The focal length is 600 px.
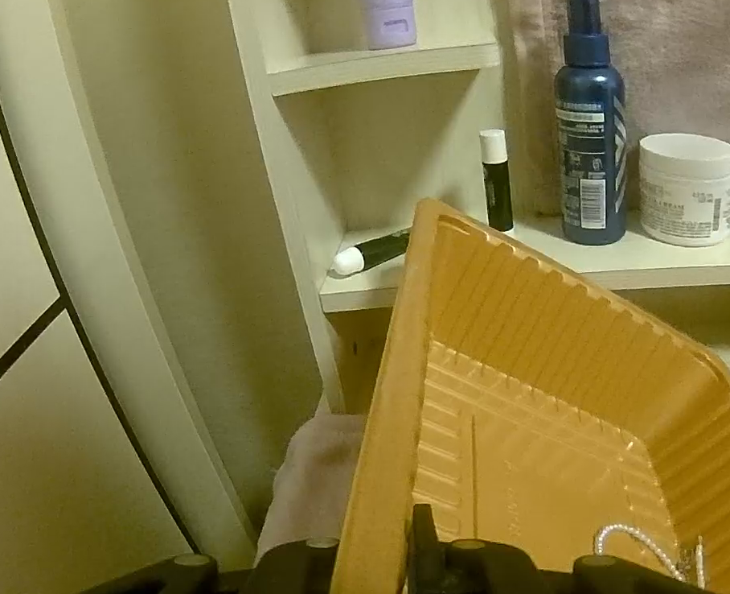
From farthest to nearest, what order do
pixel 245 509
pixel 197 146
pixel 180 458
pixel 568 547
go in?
pixel 245 509, pixel 180 458, pixel 197 146, pixel 568 547

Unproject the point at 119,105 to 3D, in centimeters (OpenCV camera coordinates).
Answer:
(-18.1, -14.5, 40.3)

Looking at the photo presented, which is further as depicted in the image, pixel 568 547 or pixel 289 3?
pixel 289 3

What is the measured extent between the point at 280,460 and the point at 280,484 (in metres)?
0.23

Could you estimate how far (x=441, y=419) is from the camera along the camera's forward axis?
0.871ft

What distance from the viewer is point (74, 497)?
412 millimetres

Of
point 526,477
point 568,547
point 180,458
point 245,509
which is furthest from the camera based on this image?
point 245,509

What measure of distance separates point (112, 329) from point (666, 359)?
0.40 meters

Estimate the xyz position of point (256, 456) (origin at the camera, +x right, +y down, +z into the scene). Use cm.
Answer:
(-10.9, 15.6, 57.4)

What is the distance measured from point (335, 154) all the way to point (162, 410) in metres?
0.26

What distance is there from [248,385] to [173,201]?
182mm

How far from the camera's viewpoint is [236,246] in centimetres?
45.8

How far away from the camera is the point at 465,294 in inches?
12.07

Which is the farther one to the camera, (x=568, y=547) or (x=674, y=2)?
(x=674, y=2)

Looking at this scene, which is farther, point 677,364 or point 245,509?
point 245,509

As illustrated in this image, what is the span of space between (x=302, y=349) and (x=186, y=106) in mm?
222

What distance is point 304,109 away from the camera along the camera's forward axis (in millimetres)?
349

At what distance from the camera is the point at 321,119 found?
1.264 feet

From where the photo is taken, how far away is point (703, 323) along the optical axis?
0.42 m

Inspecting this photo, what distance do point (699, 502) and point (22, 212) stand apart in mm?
476

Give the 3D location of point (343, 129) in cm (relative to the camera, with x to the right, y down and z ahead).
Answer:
(-1.5, -11.5, 40.0)

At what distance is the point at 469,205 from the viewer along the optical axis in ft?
1.35

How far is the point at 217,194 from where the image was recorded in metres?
0.44
